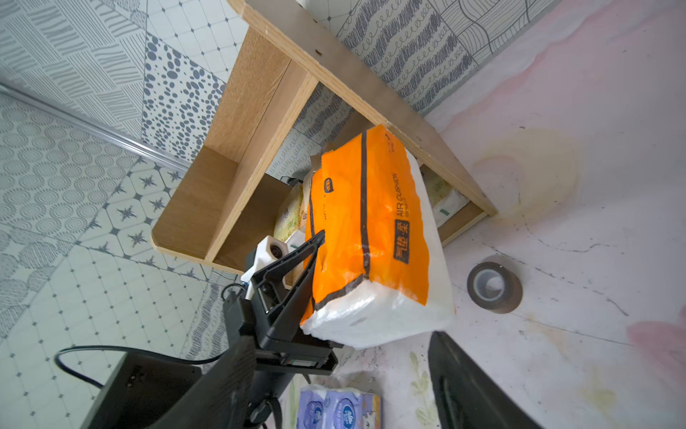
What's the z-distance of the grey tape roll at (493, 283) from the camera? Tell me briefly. It's about 12.0 in away.
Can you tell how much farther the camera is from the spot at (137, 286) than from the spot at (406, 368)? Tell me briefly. 11.3 in.
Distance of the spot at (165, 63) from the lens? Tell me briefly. About 23.0 in from the camera.
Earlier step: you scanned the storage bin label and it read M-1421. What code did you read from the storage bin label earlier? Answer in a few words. M-1421
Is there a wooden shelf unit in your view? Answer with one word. Yes
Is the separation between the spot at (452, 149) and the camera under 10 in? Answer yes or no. No
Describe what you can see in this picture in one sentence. A black gripper is next to an orange-and-white plastic-wrapped pack in front of a wooden shelf unit, with a roll of tape on a pink-and-white marbled surface and patterned tiles behind.
